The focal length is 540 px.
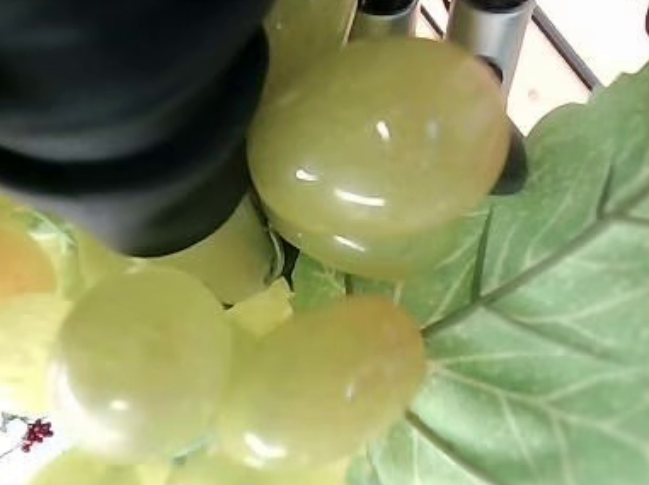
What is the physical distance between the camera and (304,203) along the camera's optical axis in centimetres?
7.9

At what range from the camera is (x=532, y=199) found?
0.090 meters

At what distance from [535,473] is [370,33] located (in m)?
0.090

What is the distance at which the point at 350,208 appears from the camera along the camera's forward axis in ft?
0.252

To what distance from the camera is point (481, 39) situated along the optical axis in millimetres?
114

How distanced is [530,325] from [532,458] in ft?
0.069

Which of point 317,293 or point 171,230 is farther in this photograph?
point 317,293

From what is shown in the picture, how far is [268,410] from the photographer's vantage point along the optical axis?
78mm

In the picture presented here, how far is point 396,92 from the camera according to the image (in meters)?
0.075

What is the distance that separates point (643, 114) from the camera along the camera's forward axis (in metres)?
0.083

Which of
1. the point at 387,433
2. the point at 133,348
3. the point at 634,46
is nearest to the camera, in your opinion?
the point at 133,348

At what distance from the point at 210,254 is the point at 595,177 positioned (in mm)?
62

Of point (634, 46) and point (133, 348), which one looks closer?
point (133, 348)

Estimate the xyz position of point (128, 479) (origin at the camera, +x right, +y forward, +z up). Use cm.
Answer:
(-3.0, 8.2, -3.7)

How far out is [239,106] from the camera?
0.219ft

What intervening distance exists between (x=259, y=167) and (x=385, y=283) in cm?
3.3

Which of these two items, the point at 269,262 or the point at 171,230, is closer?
the point at 171,230

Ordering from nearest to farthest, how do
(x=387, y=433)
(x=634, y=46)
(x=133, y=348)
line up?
(x=133, y=348)
(x=387, y=433)
(x=634, y=46)

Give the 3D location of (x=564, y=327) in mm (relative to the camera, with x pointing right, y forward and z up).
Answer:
(37, 86, -13)

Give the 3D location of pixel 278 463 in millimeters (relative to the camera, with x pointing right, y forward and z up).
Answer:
(-7, 81, -33)

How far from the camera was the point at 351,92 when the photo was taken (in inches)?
2.97

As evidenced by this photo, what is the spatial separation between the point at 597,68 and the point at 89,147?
319mm
